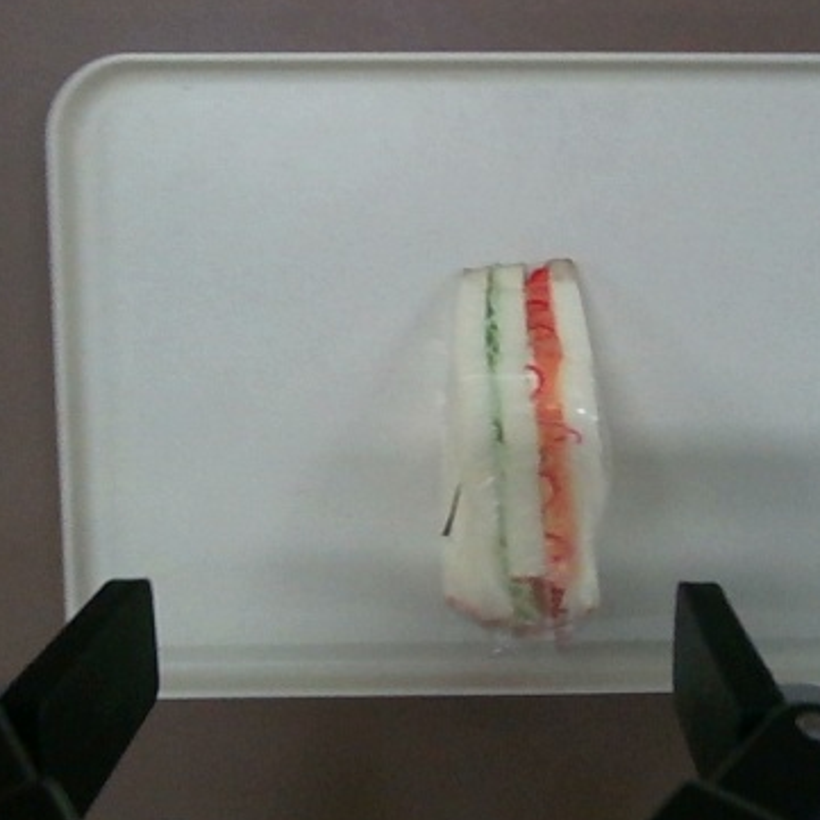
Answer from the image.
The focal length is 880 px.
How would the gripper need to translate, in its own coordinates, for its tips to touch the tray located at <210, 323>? 0.102 meters left, 0.013 meters up and 0.209 meters forward to reach the tray.
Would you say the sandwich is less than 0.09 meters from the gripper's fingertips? no
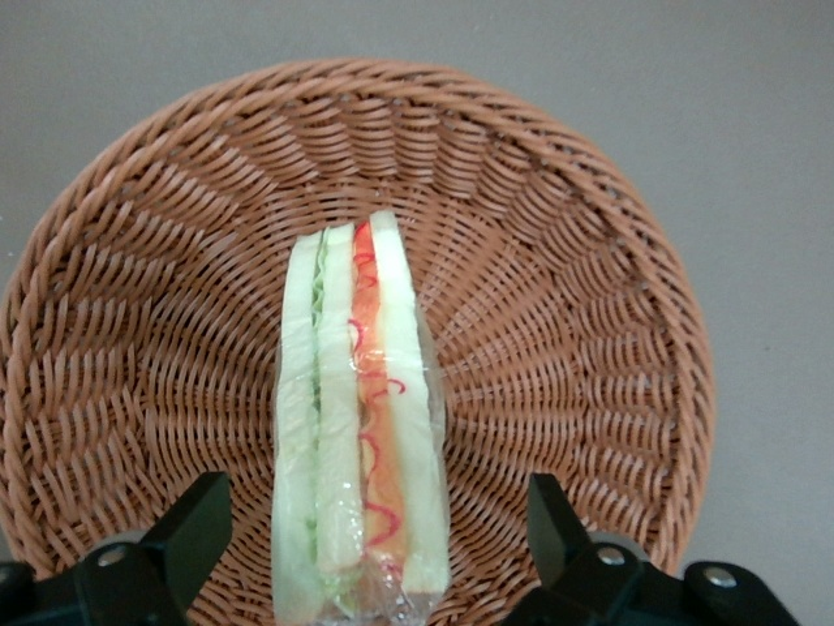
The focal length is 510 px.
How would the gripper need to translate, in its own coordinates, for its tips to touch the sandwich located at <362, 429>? 0.005 meters left, 0.023 meters up and 0.012 meters back to reach the sandwich located at <362, 429>.
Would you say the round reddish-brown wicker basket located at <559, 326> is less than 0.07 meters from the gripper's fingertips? no
